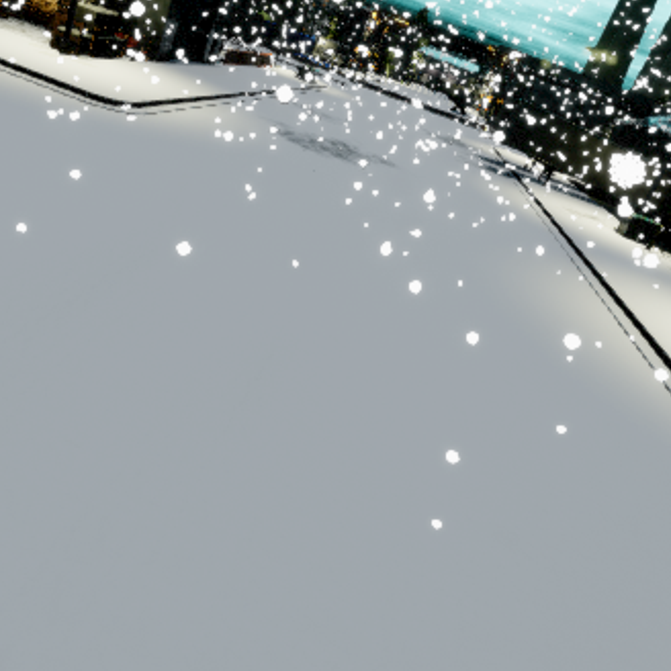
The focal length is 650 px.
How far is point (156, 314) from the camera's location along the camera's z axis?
8.73 metres

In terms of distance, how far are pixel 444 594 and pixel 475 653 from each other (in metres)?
0.56

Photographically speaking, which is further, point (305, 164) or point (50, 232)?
point (305, 164)

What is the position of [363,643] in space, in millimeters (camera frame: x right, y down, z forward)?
(205, 2300, 5370)

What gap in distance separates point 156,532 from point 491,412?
5.58m

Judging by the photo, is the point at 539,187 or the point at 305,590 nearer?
the point at 305,590

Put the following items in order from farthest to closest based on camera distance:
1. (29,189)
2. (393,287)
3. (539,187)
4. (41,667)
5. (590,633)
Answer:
1. (539,187)
2. (393,287)
3. (29,189)
4. (590,633)
5. (41,667)

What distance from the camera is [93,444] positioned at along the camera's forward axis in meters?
6.15

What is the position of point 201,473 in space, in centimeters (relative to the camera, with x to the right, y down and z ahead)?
(-126, 125, 635)

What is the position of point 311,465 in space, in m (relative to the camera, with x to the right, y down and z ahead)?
(-0.25, 1.31, 7.07)

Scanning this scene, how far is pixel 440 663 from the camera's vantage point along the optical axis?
5.47 meters

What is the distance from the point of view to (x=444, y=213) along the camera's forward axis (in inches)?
860

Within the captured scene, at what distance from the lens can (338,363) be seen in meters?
9.36

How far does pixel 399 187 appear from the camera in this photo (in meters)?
23.5

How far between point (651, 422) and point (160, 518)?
8972 millimetres

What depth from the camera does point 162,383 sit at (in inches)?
291

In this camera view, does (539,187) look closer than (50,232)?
No

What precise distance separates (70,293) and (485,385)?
246 inches

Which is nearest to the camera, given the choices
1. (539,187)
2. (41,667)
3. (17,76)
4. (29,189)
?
(41,667)

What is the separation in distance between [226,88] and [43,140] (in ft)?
57.5

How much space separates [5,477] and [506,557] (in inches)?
186

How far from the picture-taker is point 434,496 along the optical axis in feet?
24.3

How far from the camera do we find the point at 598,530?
7960 millimetres
